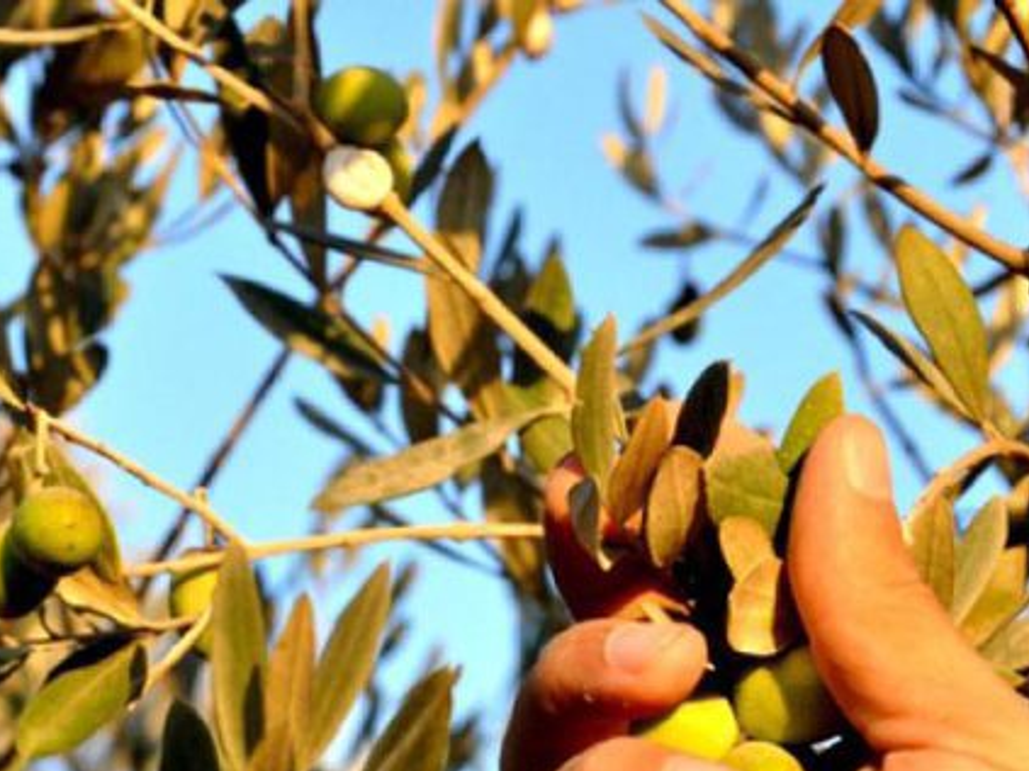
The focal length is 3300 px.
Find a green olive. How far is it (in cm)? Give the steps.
Position in the image: (786, 701)
Edges: (738, 687), (845, 721)
Size in pixels = √((845 − 738)² + (721 − 687)²) = 112 px
Actual size ≈ 2.1 cm
Distance from the camera = focal length × actual size ÷ size in pixels = 3300 × 2.1 ÷ 112 = 61.9 cm
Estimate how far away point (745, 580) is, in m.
0.592
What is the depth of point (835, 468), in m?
0.581
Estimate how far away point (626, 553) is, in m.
0.609
